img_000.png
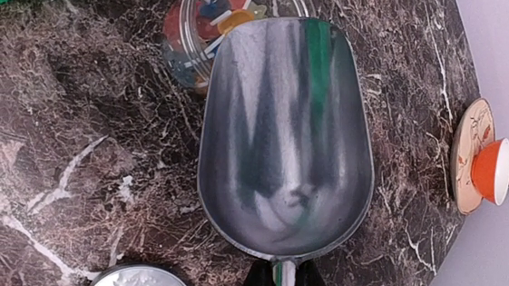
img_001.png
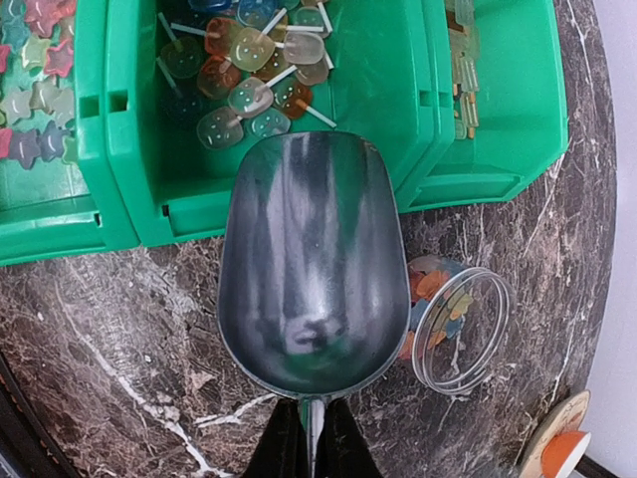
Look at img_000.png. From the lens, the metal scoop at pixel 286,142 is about 9.7 cm away.
